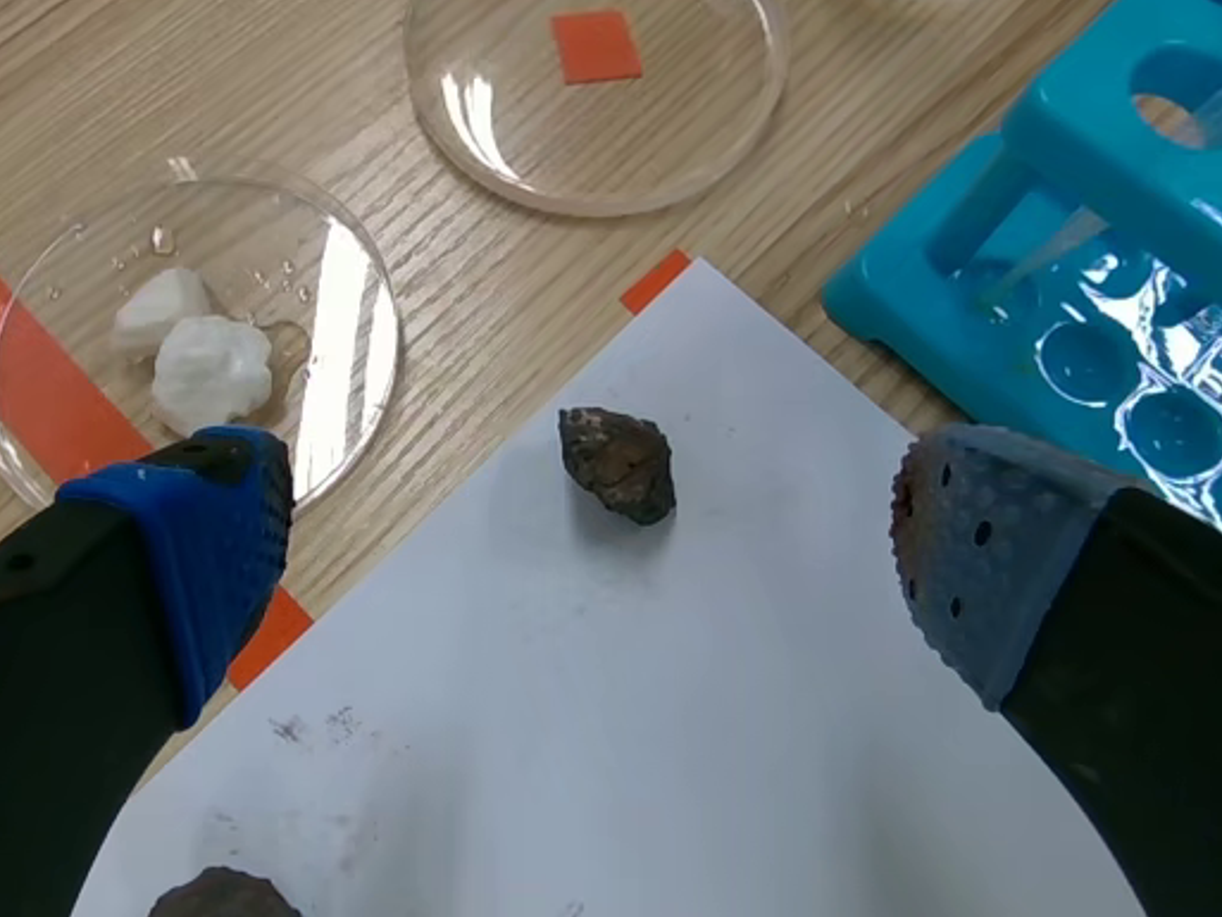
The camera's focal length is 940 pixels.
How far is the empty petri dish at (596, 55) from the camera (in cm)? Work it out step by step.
Real size ≈ 9.4 cm
Opposite edges: (406, 60), (784, 60)
Size in pixels = 784 − 406 = 378 px
Depth = focal length × real size ÷ size in pixels = 940 × 9.4 ÷ 378 = 23.4 cm
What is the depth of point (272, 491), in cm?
11.3
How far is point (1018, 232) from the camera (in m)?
0.199
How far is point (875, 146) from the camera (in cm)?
22.3
